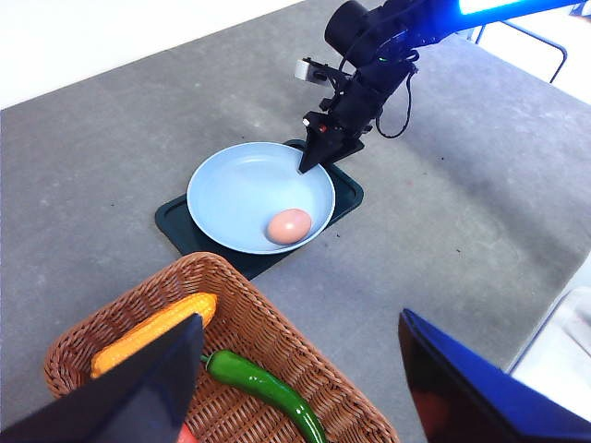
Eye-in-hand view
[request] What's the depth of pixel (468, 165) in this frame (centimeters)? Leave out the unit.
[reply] 70.3
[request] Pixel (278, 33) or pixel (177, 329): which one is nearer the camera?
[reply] pixel (177, 329)
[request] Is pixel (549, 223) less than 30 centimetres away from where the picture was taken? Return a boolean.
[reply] false
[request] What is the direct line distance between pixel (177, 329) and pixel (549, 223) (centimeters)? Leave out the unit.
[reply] 66.2
